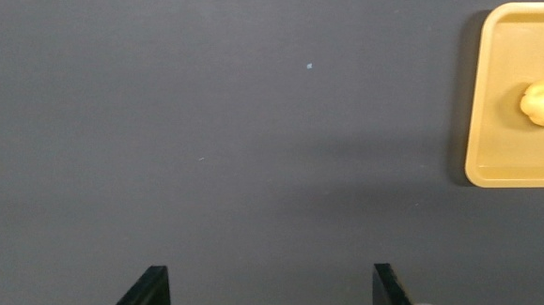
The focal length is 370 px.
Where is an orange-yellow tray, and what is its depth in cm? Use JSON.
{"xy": [533, 40], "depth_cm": 51.7}
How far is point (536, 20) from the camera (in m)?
0.504
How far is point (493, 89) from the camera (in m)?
0.535
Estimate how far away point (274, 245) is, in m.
0.607
